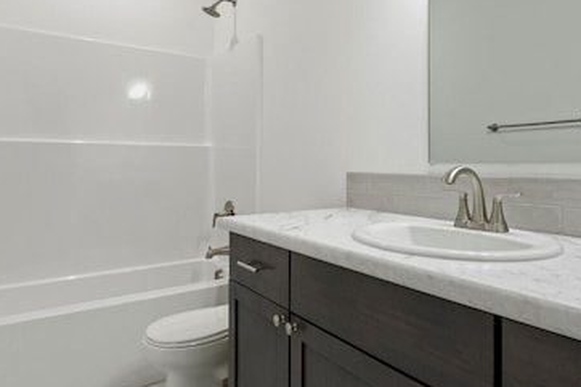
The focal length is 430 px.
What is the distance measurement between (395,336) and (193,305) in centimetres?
178

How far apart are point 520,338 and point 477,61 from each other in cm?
90

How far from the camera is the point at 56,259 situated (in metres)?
2.67

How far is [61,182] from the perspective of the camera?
2.67 meters

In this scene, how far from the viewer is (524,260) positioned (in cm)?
76

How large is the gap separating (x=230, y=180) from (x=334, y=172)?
1.11 m

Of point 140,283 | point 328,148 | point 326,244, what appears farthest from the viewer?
point 140,283

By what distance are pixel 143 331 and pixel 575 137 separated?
2.04 meters

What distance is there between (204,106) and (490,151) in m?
2.29

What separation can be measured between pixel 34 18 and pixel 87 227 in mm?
1229

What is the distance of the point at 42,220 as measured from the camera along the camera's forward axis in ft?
8.61

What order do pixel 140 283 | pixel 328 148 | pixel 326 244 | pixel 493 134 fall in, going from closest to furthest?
1. pixel 326 244
2. pixel 493 134
3. pixel 328 148
4. pixel 140 283

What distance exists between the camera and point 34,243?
2613 millimetres

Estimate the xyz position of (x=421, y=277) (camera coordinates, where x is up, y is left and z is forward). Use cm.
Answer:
(-14, -22, 71)

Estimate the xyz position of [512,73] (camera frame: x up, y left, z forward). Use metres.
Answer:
(0.34, -0.63, 1.12)

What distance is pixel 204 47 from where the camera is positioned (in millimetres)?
3067

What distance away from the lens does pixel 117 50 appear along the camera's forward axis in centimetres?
278

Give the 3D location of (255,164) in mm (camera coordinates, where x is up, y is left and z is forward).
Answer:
(174, 179, 2466)

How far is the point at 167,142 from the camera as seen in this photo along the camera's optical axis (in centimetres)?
299

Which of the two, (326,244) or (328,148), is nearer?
(326,244)

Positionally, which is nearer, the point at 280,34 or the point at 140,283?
the point at 280,34

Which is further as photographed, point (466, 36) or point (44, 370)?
point (44, 370)

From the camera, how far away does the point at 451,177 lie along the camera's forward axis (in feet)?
3.43
